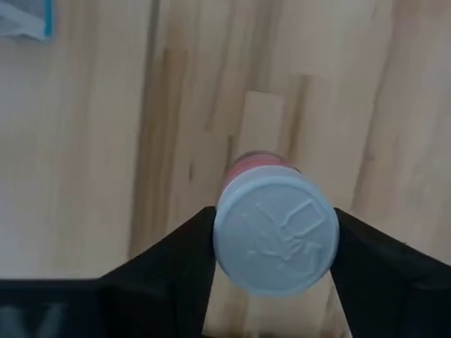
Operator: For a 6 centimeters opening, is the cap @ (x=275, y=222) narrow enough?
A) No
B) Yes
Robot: B
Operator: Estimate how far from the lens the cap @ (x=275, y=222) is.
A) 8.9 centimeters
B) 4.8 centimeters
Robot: A
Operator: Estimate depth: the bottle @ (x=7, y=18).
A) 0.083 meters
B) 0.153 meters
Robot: B
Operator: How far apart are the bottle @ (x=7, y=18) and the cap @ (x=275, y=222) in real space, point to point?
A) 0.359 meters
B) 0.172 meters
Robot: B
